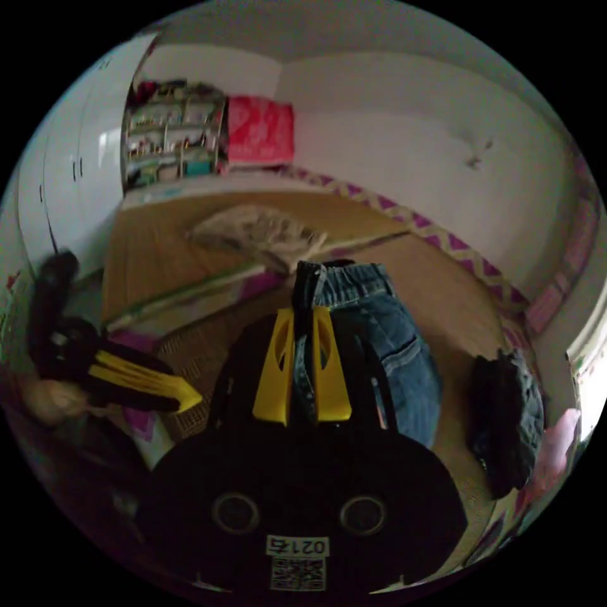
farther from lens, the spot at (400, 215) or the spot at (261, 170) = the spot at (261, 170)
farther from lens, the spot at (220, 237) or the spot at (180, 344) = the spot at (220, 237)
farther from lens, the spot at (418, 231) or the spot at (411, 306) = the spot at (418, 231)
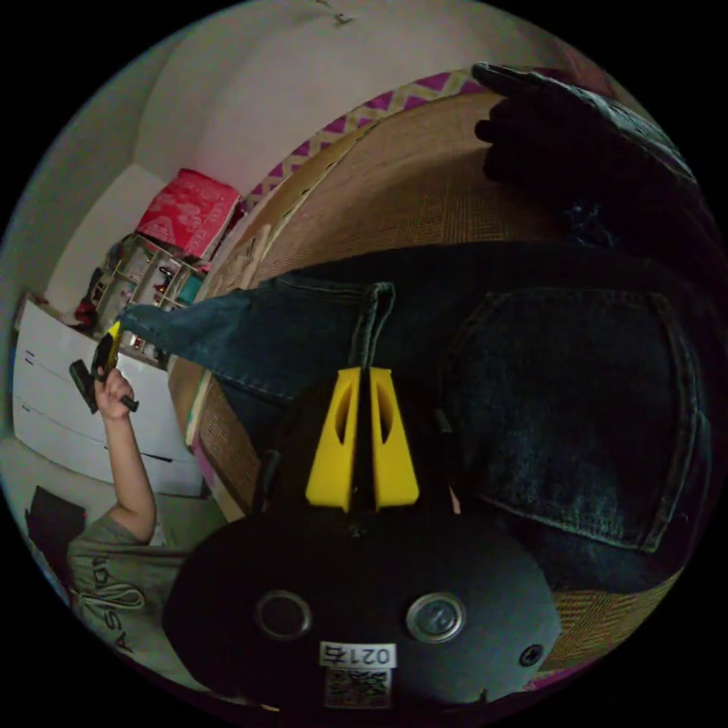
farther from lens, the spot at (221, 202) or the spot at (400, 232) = the spot at (221, 202)
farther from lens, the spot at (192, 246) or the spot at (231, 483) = the spot at (192, 246)
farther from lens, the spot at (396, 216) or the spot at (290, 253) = the spot at (290, 253)
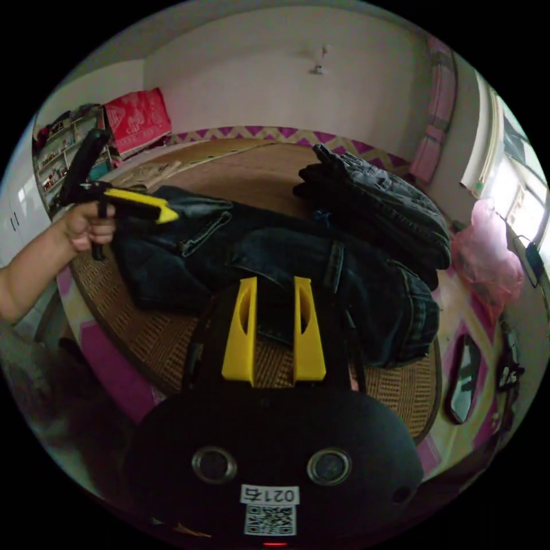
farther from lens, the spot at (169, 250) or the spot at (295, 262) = the spot at (169, 250)
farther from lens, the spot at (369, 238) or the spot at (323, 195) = the spot at (323, 195)
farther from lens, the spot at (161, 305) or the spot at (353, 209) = the spot at (353, 209)
